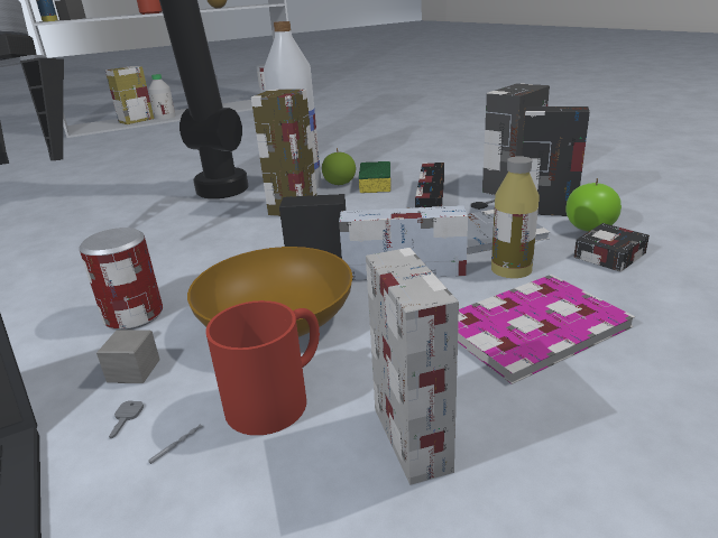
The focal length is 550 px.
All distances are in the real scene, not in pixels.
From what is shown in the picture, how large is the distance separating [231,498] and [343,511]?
0.306 ft

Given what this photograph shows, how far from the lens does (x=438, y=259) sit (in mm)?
740

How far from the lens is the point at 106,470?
0.48 m

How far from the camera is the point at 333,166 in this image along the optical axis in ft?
3.56

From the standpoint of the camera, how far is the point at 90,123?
1.82 m

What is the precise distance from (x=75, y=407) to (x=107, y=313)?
14.3cm

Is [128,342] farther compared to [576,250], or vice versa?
[576,250]

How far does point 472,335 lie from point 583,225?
1.127 ft

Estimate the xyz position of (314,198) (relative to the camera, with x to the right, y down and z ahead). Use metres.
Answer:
(-0.062, -0.099, 0.771)

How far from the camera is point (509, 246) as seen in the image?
71.7 centimetres

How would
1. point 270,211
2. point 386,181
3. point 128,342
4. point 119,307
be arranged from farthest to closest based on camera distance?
point 386,181 > point 270,211 > point 119,307 > point 128,342

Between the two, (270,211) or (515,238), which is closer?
(515,238)

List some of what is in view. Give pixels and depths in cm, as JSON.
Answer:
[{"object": "bowl", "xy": [274, 281], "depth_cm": 73.8}, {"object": "box", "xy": [611, 247], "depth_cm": 73.7}]

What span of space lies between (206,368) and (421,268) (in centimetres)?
30.0

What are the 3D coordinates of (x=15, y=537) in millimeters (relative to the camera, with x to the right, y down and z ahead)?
(-257, 201, 410)

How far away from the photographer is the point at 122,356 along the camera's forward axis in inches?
22.36

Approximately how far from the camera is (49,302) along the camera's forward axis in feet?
2.48

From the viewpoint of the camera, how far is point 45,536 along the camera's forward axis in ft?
1.39
